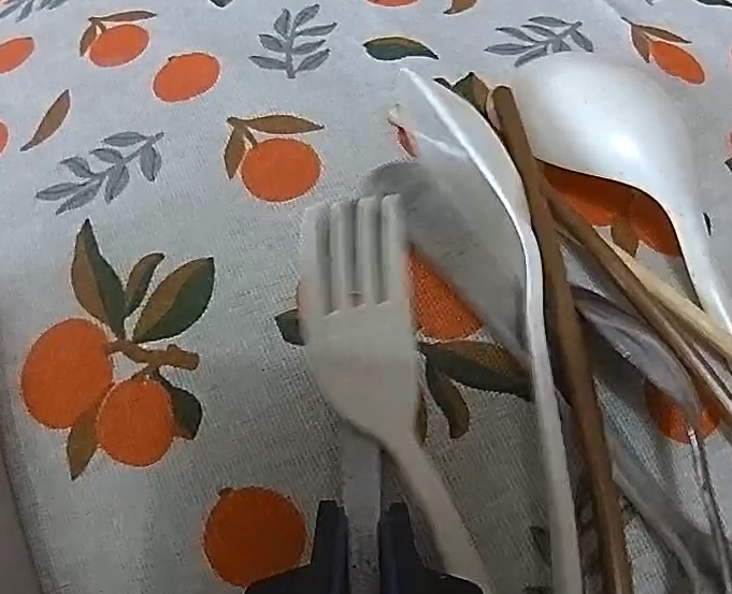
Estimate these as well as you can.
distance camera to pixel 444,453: 135 mm
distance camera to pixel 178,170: 173 mm
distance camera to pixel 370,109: 183 mm
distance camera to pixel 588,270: 155 mm
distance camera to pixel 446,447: 136 mm
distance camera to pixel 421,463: 129 mm
